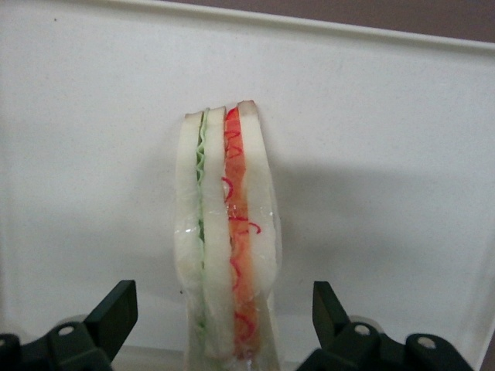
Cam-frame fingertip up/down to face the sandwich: up
